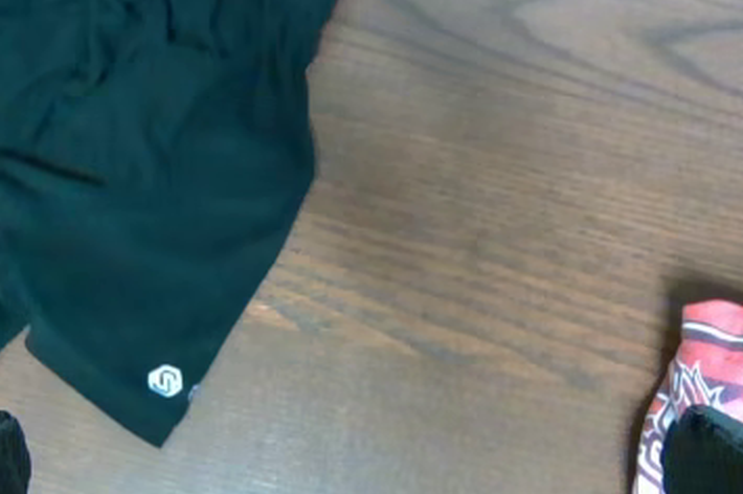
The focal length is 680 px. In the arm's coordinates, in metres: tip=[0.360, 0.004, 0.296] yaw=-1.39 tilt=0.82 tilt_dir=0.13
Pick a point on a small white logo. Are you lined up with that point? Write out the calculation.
Small white logo: pixel (164, 379)
Going straight down, the gripper lands at: (315, 456)
Offset right in the image ≈ -0.086 m
Offset up in the image ≈ 0.040 m
Image right, in the arm's axes = (cos(yaw), sin(yaw)) = (cos(-1.39), sin(-1.39)) = (0.180, -0.984)
Image up, in the arm's axes = (-sin(yaw), cos(yaw)) = (0.984, 0.180)
Move = offset right · image right + offset up · image up = -0.086 · (0.180, -0.984) + 0.040 · (0.984, 0.180) = (0.024, 0.092) m
Target = tip + move = (0.360, 0.004) + (0.024, 0.092) = (0.384, 0.096) m
Distance to move = √(0.024² + 0.092²) = 0.095 m
Lined up (within 0.02 m)? 0.095 ≥ 0.02, so no
